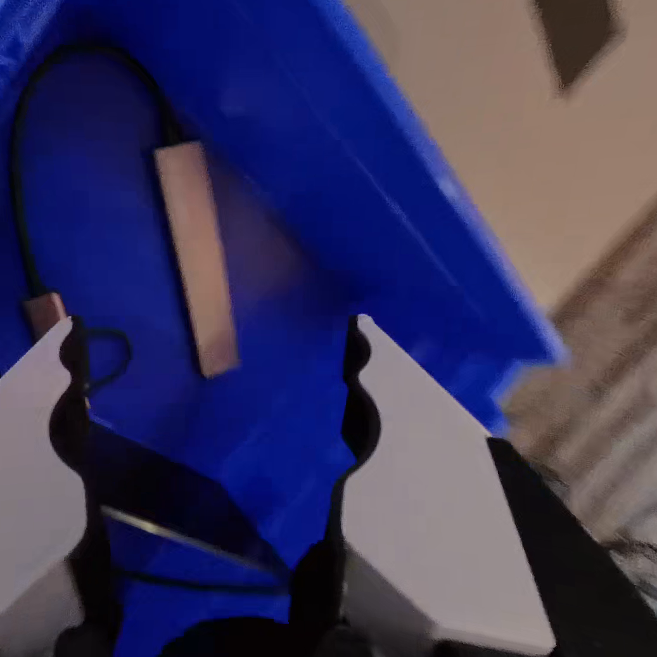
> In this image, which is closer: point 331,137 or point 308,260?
Point 331,137
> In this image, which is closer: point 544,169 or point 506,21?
Point 506,21
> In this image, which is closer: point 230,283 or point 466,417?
Point 466,417
